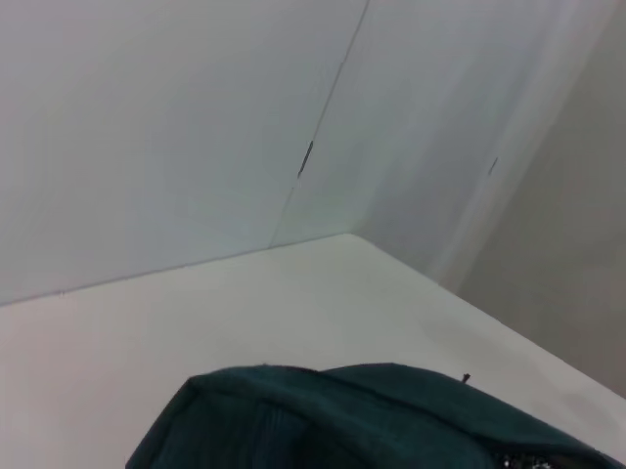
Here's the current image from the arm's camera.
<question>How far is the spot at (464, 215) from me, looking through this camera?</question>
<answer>134.3 cm</answer>
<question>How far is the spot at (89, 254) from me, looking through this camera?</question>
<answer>49.2 cm</answer>
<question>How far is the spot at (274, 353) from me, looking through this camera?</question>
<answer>55.2 cm</answer>
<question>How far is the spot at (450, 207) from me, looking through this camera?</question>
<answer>122.6 cm</answer>
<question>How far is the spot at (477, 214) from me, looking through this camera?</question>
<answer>143.9 cm</answer>
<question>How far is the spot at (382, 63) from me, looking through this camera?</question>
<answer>70.2 cm</answer>
